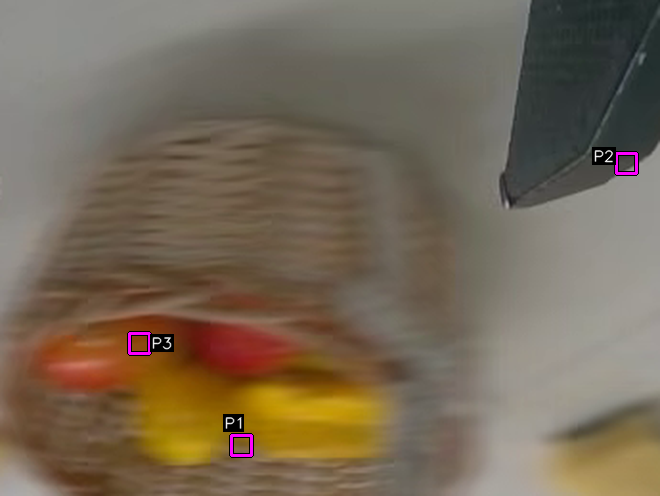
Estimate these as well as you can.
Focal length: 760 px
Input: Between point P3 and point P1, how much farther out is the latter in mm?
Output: approximately 87 millimetres
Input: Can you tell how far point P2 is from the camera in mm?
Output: approximately 78 millimetres
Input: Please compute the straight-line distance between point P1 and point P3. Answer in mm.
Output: approximately 112 millimetres
